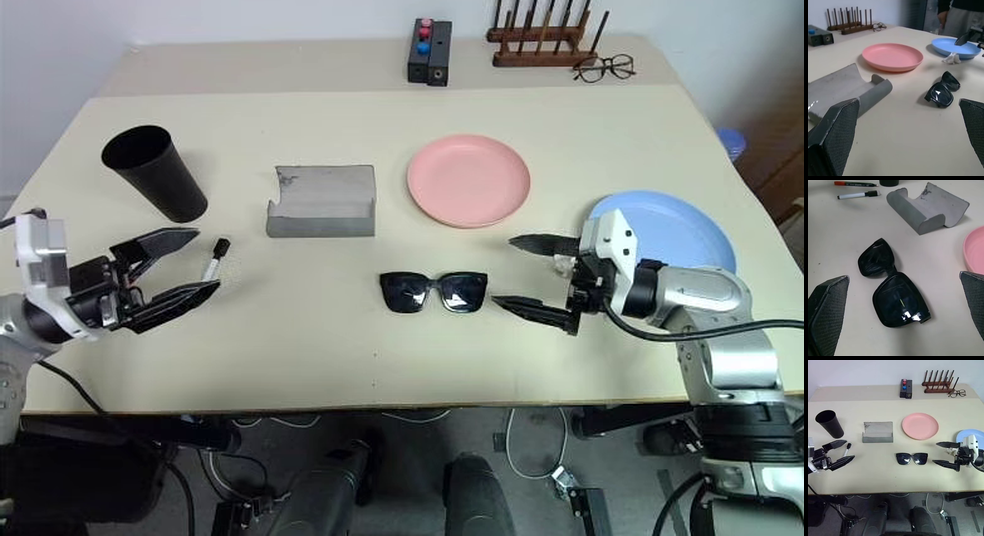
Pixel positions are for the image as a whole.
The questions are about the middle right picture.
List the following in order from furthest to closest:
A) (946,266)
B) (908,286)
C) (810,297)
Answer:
(946,266) > (908,286) > (810,297)

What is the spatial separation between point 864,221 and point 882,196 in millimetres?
134

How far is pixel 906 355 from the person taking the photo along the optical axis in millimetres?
153

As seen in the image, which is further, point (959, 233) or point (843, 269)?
point (959, 233)

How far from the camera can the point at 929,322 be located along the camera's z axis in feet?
0.588

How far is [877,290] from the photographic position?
0.189m

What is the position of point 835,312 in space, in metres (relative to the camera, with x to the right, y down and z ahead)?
(-0.029, 0.021, 0.074)

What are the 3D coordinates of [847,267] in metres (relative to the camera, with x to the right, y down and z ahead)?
(-0.072, -0.001, 0.235)

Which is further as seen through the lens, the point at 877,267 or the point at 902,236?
the point at 902,236

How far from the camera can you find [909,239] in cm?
28.8

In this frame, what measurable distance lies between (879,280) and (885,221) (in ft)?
0.523

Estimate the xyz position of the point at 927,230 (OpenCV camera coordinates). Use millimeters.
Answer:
(58, -69, 299)

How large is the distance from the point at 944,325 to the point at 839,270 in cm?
15.8

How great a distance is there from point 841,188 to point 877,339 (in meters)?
0.448

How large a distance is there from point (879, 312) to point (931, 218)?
19.3cm

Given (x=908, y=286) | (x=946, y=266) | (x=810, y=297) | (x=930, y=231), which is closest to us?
(x=810, y=297)

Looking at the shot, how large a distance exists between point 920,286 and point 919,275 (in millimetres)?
19

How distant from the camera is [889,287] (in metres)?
0.189

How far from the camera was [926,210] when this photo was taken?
0.373 metres

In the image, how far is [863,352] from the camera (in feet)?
0.503

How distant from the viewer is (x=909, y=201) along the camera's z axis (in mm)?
392

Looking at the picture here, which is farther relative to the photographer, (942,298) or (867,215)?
(867,215)

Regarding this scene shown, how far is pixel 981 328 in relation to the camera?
81 mm
